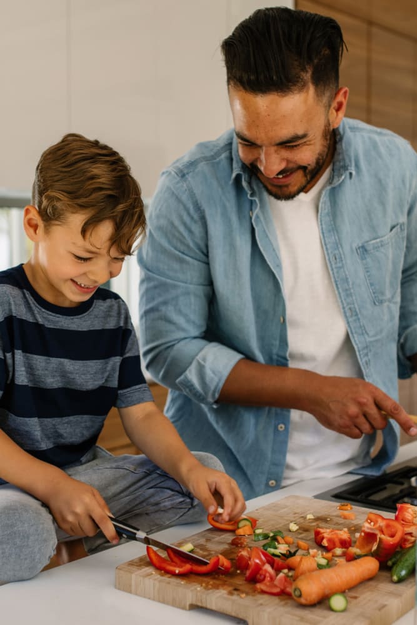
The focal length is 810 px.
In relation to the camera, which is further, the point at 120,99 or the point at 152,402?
the point at 120,99

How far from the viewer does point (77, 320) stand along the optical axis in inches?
55.4

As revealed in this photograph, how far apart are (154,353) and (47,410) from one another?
364mm

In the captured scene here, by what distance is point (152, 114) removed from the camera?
2.95 meters

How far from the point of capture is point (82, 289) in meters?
1.33

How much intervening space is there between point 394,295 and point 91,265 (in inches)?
29.9

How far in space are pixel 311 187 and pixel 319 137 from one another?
20 centimetres

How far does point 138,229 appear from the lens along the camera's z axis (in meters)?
1.36

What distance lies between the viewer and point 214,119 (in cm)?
319

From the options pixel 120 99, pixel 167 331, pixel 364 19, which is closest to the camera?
pixel 167 331

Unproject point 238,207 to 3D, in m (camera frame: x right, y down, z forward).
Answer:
(0.06, -0.22, 1.67)

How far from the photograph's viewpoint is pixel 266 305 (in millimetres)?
1665

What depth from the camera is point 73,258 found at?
1294 mm

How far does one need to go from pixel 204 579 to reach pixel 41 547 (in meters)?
0.21

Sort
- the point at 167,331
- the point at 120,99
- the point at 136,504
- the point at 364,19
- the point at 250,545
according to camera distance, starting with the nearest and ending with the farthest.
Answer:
1. the point at 250,545
2. the point at 136,504
3. the point at 167,331
4. the point at 120,99
5. the point at 364,19

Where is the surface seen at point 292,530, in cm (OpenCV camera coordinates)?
(12, 32, 119)

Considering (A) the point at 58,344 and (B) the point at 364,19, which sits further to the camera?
(B) the point at 364,19

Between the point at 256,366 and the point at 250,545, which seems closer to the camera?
the point at 250,545

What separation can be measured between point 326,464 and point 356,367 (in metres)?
0.21

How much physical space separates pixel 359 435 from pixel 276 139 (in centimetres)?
56

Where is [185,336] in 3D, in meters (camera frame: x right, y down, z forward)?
(-0.05, 0.05, 1.63)

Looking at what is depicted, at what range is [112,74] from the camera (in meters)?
2.78

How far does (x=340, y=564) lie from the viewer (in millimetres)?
982
